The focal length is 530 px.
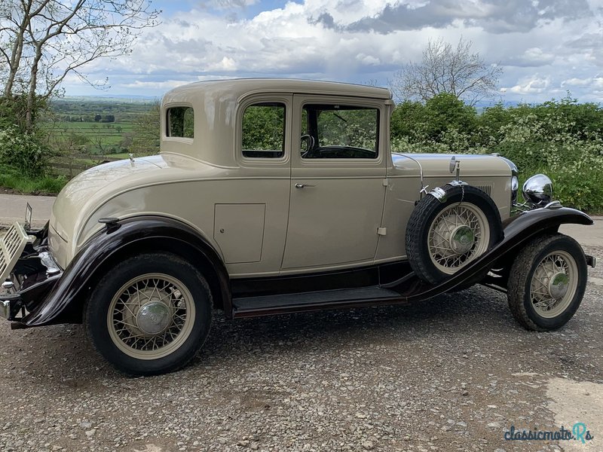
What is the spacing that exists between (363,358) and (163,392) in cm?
143

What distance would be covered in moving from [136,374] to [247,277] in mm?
1015

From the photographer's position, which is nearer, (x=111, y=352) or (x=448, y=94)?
(x=111, y=352)

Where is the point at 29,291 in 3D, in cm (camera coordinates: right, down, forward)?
(-169, 41, 332)

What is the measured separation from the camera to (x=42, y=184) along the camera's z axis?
10016 mm

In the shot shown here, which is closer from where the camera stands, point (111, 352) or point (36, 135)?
point (111, 352)

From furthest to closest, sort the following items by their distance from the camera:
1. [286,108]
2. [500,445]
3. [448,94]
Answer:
[448,94] → [286,108] → [500,445]

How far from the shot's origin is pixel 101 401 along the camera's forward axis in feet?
10.5

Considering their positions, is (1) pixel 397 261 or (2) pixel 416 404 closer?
(2) pixel 416 404

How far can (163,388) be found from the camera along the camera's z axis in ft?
11.1

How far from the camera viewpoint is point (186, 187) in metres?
3.60

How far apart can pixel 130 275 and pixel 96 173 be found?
1.16 metres

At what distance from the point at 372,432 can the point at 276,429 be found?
1.75 feet

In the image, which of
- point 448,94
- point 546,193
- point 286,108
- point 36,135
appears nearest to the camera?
point 286,108

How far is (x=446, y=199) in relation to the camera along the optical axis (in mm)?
4094

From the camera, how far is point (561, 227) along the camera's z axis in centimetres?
904

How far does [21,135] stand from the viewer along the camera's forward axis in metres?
10.6

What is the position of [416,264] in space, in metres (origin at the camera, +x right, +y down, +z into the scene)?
(0.90, 0.31, 4.20)

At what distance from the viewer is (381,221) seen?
4.29 m

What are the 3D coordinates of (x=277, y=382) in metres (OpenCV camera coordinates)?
(-0.16, 1.03, 3.50)

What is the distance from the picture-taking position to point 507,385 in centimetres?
355

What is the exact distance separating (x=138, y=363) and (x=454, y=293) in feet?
11.3

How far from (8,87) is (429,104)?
32.1 feet
